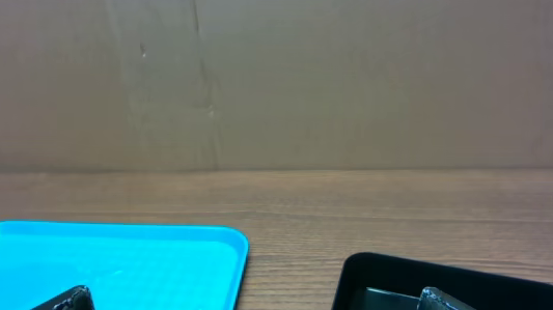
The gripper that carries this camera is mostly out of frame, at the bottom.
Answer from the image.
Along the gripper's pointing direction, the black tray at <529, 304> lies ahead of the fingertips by 148 millimetres.
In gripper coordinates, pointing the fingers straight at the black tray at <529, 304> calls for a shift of 237 millimetres to the right and 144 millimetres down.
